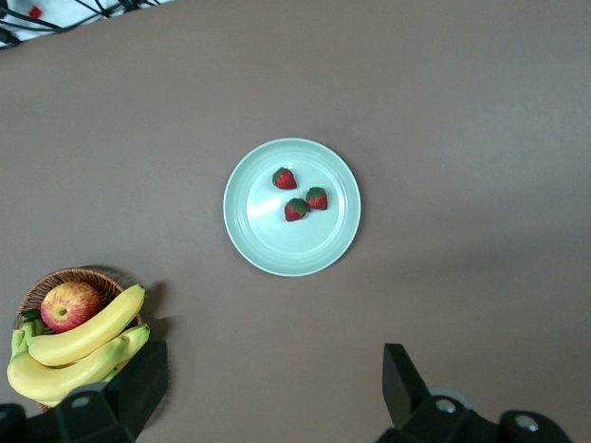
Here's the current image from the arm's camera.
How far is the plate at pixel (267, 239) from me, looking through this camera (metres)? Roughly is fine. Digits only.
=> 0.55
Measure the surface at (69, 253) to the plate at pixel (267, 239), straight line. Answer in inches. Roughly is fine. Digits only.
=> 13
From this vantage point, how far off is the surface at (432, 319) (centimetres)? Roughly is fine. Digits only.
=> 54
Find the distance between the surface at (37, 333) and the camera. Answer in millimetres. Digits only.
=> 528
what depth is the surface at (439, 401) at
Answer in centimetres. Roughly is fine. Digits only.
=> 11
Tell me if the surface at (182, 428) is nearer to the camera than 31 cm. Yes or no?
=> no
